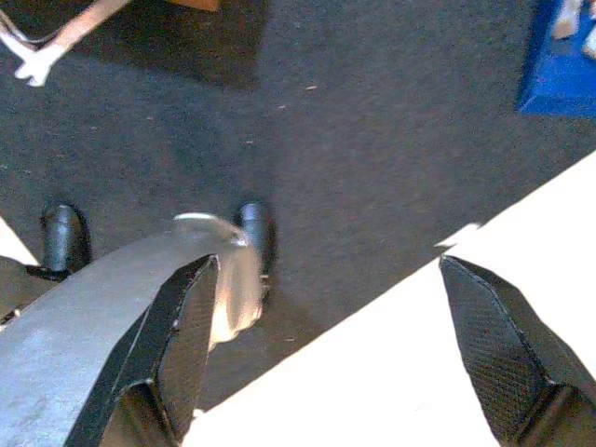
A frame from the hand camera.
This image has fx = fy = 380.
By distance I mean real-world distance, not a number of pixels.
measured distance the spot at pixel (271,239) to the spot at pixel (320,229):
88 millimetres
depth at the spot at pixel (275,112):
617 millimetres
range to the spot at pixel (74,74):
601 millimetres
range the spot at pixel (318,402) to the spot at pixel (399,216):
391 millimetres
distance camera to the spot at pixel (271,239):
656 millimetres
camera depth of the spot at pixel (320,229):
655 millimetres
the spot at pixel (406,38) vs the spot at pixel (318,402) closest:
the spot at pixel (406,38)
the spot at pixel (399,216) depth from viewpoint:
654 millimetres
